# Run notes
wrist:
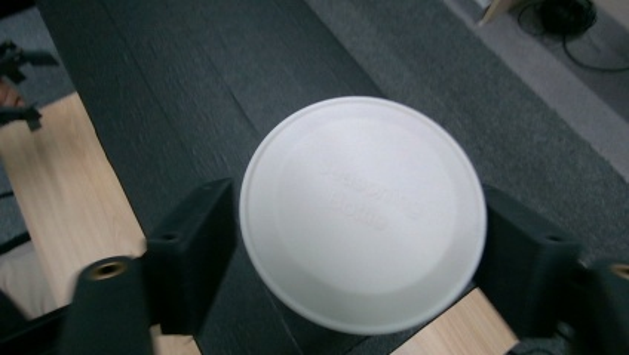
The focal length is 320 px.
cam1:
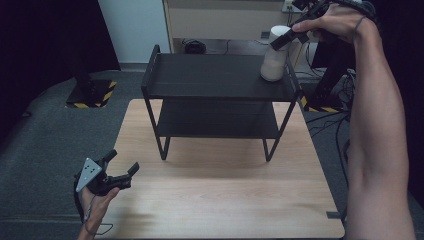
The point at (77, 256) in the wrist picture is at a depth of 0.576 m.
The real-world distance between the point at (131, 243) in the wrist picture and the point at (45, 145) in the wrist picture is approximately 0.288 m.
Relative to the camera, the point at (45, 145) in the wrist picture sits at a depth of 0.648 m.
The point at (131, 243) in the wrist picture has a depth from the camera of 0.585 m.
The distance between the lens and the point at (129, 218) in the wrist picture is 0.601 m.
